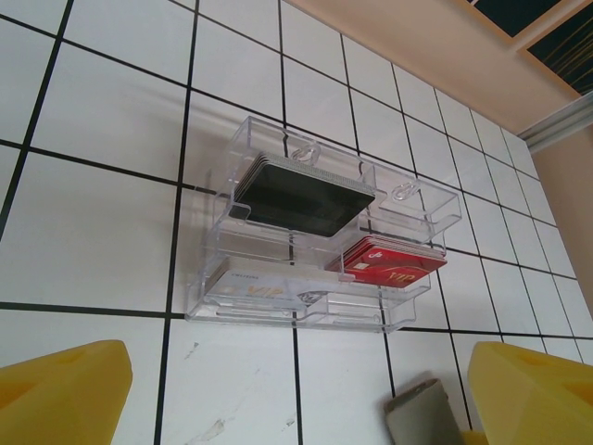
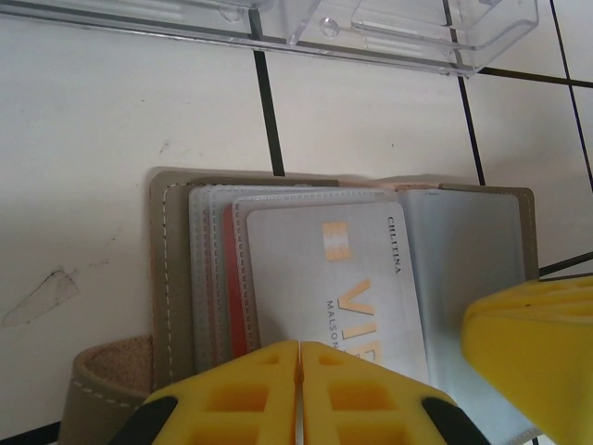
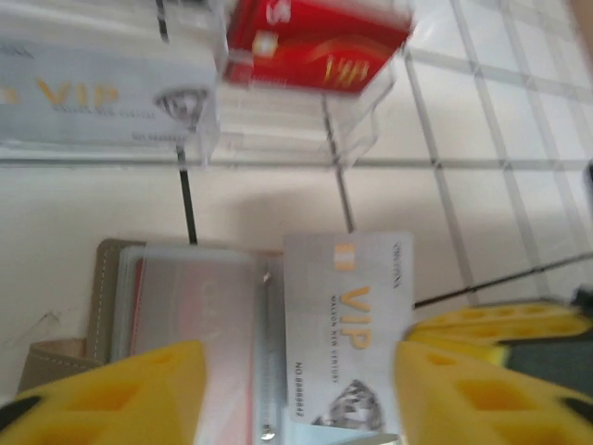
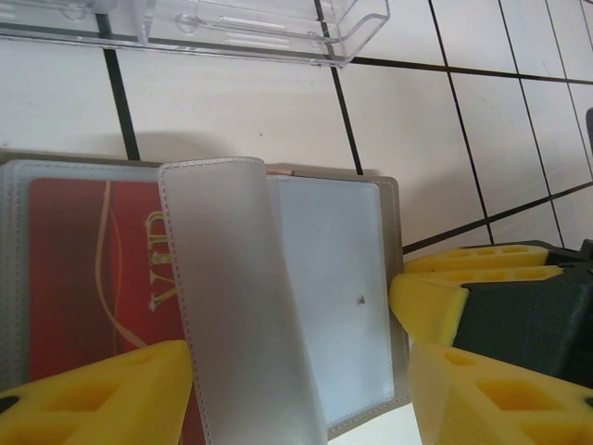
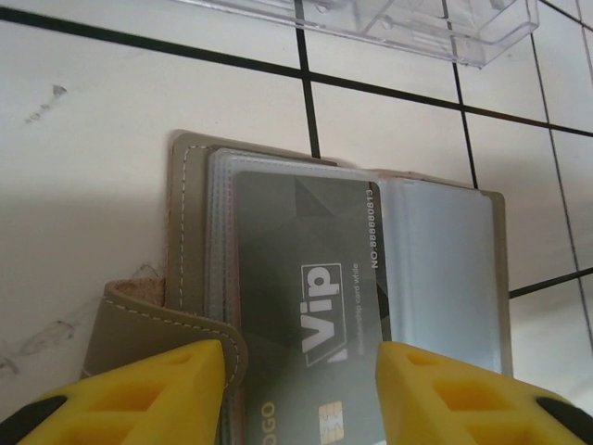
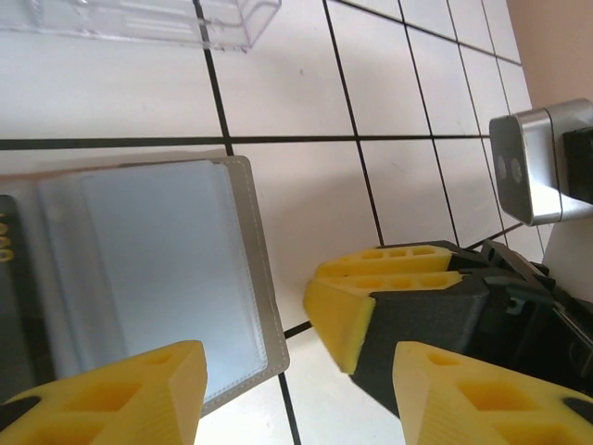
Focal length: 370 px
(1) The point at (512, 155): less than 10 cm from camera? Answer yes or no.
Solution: no
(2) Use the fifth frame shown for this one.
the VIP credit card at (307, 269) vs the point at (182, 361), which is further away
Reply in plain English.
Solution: The VIP credit card at (307, 269) is the more distant one.
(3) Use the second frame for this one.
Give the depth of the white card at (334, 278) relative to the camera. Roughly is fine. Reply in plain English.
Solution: Estimated at 11 cm.
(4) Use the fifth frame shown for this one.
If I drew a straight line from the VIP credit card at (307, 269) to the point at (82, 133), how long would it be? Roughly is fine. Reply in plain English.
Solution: Close to 7 cm.
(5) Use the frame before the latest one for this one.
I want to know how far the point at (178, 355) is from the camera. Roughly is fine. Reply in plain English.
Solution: Around 8 cm.
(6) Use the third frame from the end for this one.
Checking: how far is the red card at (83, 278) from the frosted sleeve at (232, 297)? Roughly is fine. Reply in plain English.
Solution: ~4 cm
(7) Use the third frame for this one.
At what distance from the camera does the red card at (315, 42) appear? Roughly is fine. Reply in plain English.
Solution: That's 17 cm.
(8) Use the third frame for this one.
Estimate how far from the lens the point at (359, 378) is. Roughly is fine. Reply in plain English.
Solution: About 15 cm from the camera.
